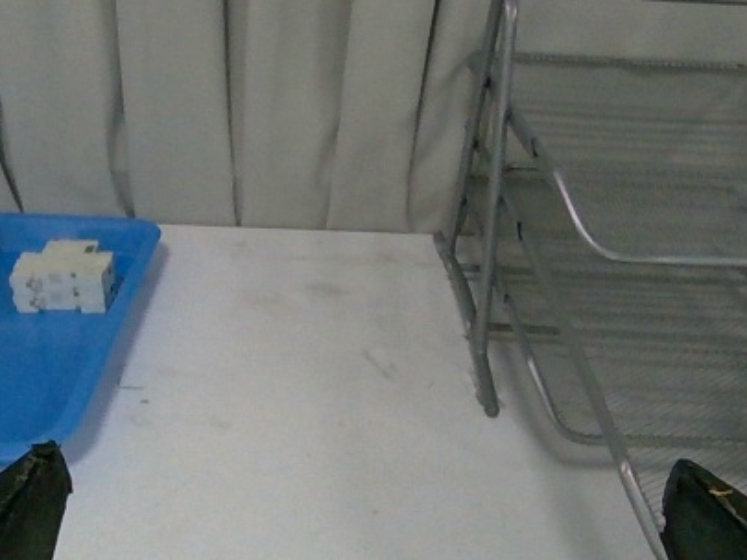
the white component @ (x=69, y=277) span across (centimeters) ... 8.4
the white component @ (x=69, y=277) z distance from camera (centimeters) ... 59.5
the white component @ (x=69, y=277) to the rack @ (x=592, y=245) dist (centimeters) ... 39.7
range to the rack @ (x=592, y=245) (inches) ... 15.3
